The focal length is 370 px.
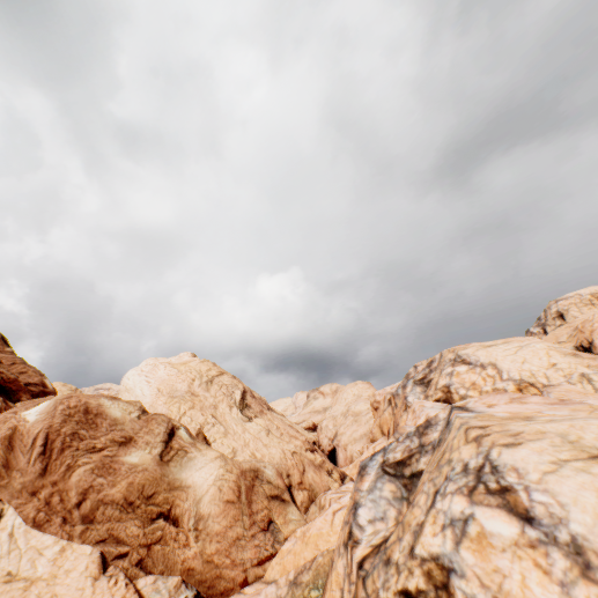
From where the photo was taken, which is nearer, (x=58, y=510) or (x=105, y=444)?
(x=58, y=510)

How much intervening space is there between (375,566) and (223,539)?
15.3m

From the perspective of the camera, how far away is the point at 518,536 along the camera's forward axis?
18.9 ft

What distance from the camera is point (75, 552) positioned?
55.7 feet

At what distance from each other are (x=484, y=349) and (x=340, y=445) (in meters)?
37.3

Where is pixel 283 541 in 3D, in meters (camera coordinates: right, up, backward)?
(-0.94, -14.45, -21.16)

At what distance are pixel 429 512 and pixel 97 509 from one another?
18.4 metres

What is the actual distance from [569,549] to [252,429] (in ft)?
85.9

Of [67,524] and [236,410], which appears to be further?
[236,410]

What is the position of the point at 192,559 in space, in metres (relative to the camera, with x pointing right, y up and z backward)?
(-5.64, -13.80, -18.50)

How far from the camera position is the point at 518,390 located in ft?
86.0

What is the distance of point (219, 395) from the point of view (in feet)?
101

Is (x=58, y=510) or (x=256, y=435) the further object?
(x=256, y=435)

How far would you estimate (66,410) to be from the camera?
20815mm

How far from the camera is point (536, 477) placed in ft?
20.3

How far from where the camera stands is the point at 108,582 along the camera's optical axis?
52.9ft

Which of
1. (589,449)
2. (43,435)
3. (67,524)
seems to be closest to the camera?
(589,449)

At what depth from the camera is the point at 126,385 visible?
3292 cm

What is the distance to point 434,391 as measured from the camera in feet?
103

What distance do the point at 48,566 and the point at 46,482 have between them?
3.87 meters

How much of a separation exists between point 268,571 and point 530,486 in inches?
755

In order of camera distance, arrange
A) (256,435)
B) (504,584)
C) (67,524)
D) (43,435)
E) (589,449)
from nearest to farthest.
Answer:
1. (504,584)
2. (589,449)
3. (67,524)
4. (43,435)
5. (256,435)

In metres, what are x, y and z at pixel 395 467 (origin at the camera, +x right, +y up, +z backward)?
(2.72, -4.91, -10.60)
